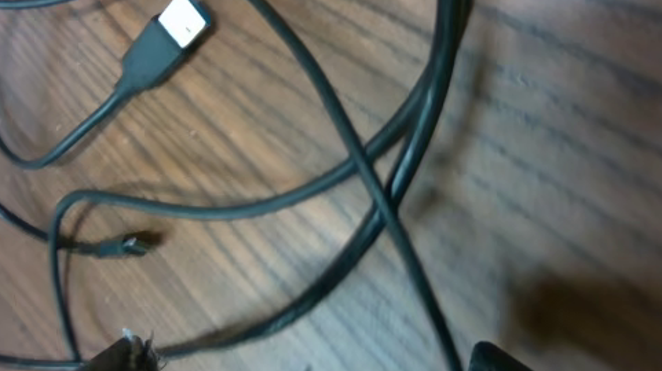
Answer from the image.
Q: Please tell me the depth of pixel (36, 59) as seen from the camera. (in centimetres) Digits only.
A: 19.9
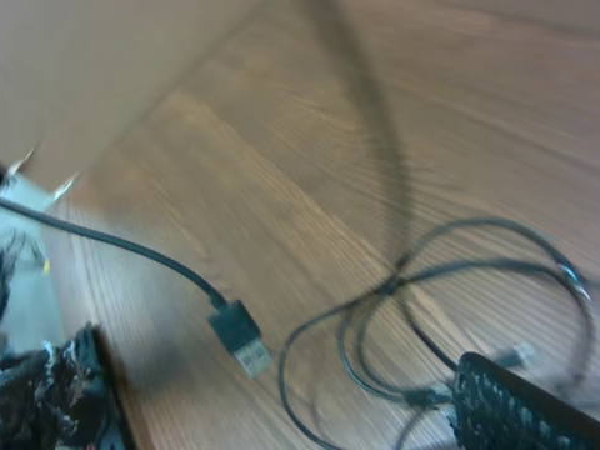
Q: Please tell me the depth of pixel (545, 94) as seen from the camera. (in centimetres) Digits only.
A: 50.0
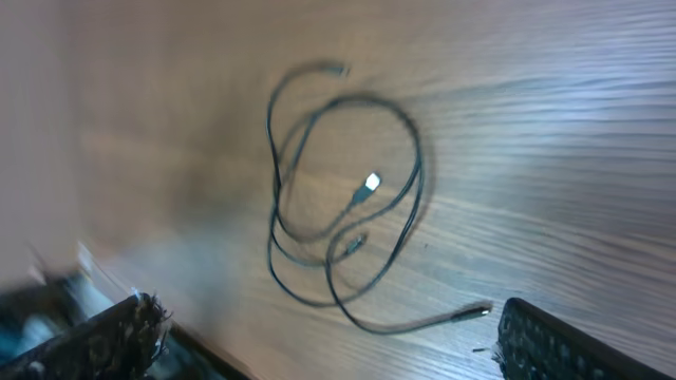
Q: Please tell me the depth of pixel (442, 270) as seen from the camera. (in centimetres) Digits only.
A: 36.2
